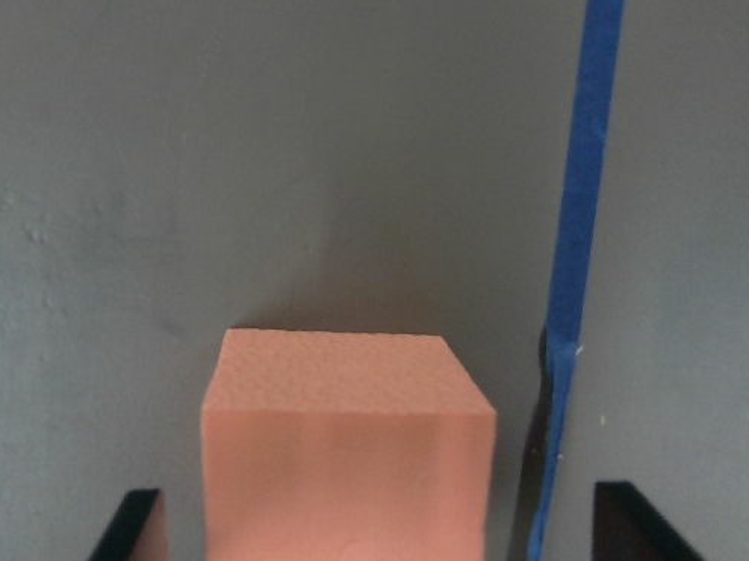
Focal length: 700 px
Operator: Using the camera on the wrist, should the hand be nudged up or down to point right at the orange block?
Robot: up
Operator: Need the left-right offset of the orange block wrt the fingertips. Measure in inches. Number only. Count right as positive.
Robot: -0.3
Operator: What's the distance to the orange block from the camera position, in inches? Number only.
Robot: 5.3
